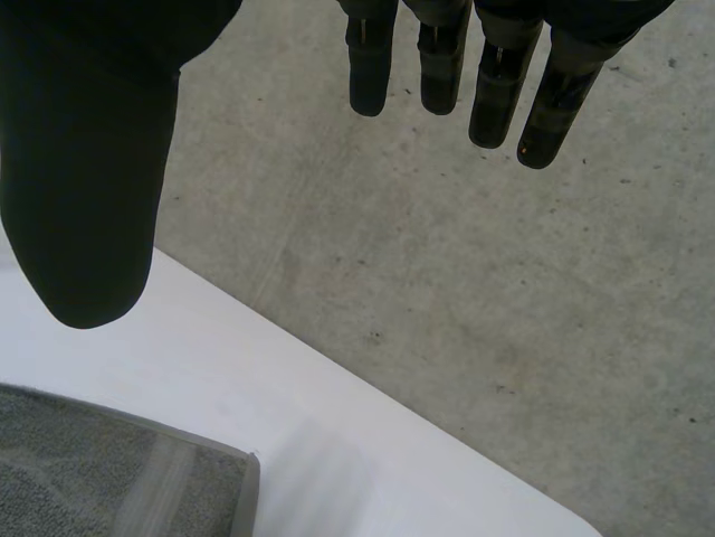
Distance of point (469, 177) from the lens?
Roughly 63.8cm.
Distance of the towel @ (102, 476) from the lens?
Roughly 34.0cm.
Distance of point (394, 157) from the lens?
Roughly 66.4cm.
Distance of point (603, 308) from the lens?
Roughly 61.3cm.
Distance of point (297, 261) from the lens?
Roughly 72.8cm.
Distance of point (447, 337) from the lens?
Roughly 67.6cm.
